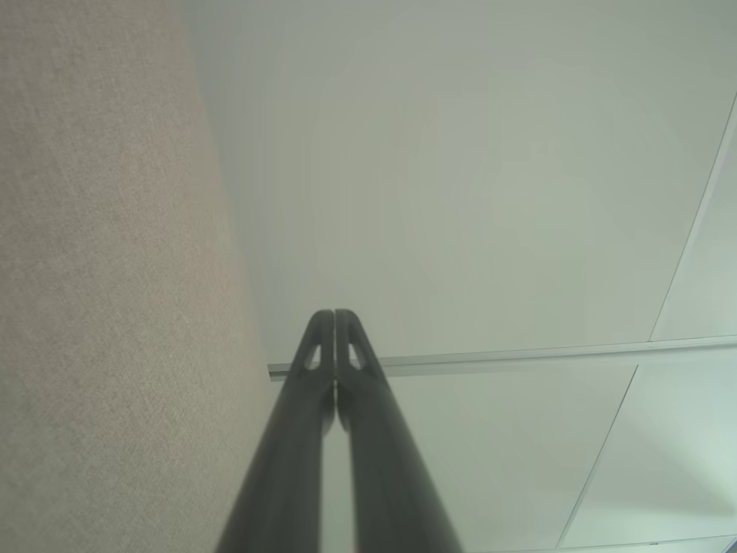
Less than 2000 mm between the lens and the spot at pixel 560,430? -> yes
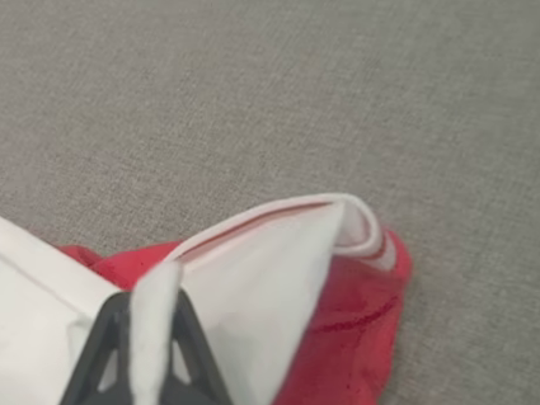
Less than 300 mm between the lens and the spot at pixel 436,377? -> yes
